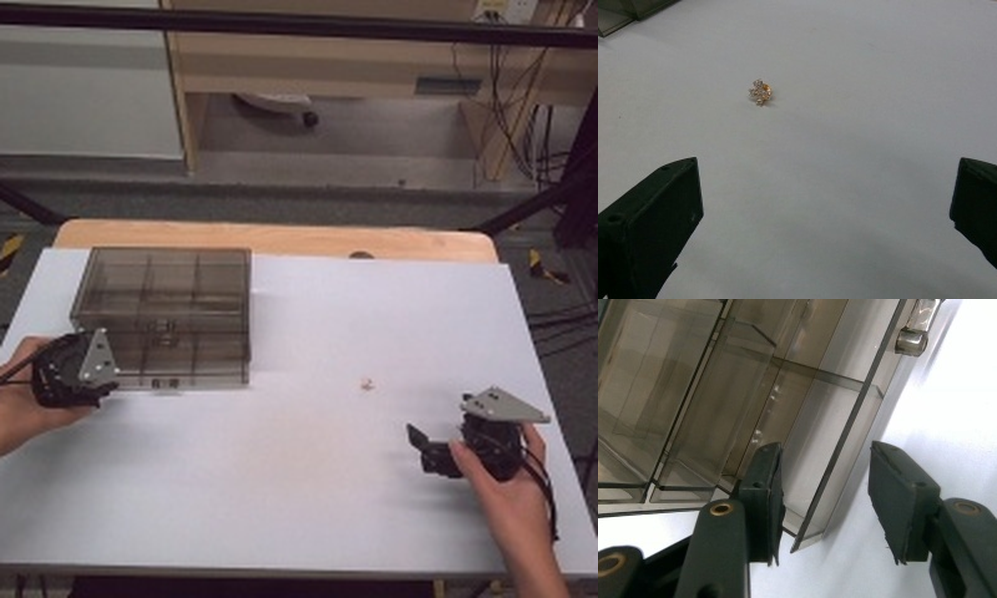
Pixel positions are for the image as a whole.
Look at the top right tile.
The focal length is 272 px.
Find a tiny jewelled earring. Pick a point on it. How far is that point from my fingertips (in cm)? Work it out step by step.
Where the fingertips would meet: at (822, 165), depth: about 11.2 cm
Tiny jewelled earring: at (759, 94), depth: about 18.6 cm
Ahead = object depth - fingertip depth = 18.6 - 11.2 = 7.4 cm
Right of the fingertips: about -3.7 cm
Down from the fingertips: about -4.4 cm
Straight-line distance = sqrt(ahead^2 + right^2 + down^2) = sqrt(7.4^2 + (-3.7)^2 + (-4.4)^2) = 9.4 cm
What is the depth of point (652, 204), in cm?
6.4
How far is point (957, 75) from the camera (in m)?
0.21
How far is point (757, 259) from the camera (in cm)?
12.4
